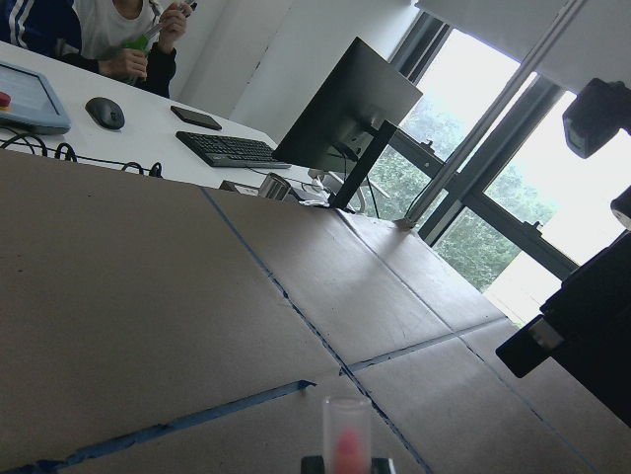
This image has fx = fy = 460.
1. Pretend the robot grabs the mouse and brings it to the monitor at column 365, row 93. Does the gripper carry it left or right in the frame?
Right
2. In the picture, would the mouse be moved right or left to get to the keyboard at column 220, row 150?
Right
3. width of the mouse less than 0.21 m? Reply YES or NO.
YES
